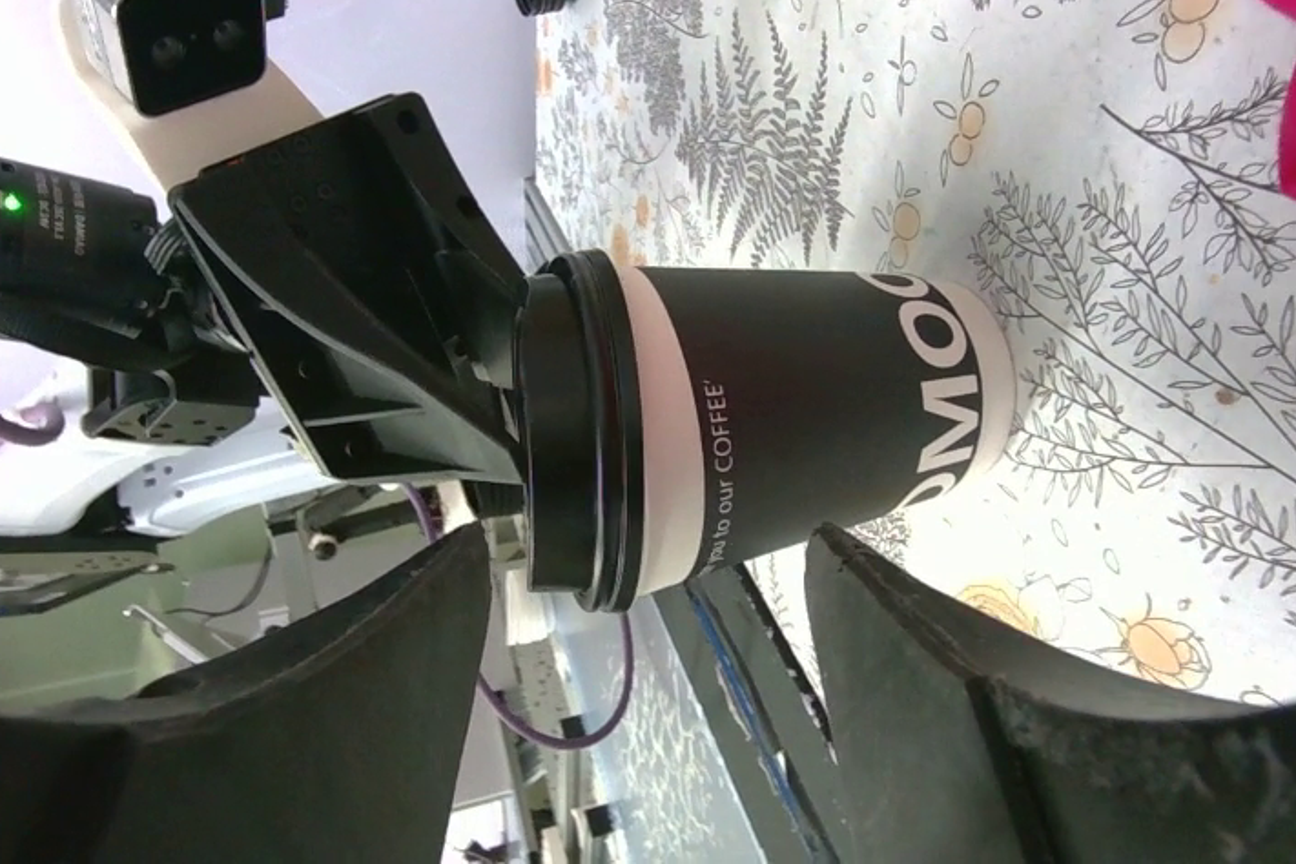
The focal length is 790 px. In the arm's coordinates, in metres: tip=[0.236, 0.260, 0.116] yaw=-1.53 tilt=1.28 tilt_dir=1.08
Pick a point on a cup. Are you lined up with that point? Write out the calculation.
Cup: pixel (759, 403)
Spot straight below the gripper: (1100, 456)
Error right in the picture: about -0.025 m
Error up in the picture: about 0.013 m
Picture right, in the arm's axes = (cos(yaw), sin(yaw)) = (cos(-1.53), sin(-1.53)) = (0.041, -0.999)
Picture up, in the arm's axes = (-sin(yaw), cos(yaw)) = (0.999, 0.041)
Move = error right * picture right + error up * picture up = -0.025 * (0.041, -0.999) + 0.013 * (0.999, 0.041) = (0.012, 0.026) m
Target = tip + move = (0.236, 0.260) + (0.012, 0.026) = (0.248, 0.286) m
Length of the move = sqrt(0.012^2 + 0.026^2) = 0.029 m
Lined up (within 0.02 m)? 0.029 >= 0.02, so no
